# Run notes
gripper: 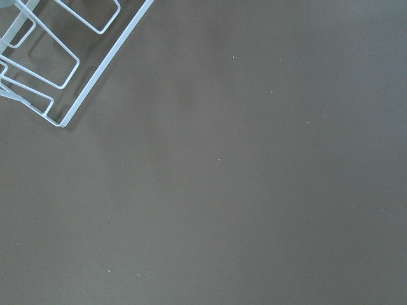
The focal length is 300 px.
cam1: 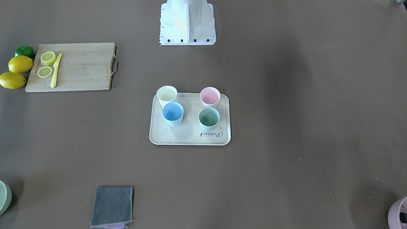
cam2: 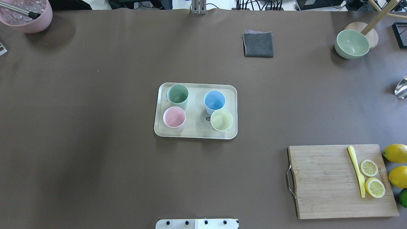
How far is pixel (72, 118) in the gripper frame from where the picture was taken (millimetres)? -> About 386 mm
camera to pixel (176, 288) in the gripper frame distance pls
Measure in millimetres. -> About 376 mm
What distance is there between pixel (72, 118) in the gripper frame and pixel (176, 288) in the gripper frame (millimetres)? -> About 258 mm
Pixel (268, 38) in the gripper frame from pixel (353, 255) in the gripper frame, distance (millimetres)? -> About 294 mm
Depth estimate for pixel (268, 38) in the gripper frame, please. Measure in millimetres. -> About 377 mm
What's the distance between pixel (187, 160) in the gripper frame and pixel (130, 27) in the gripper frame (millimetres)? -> About 188 mm
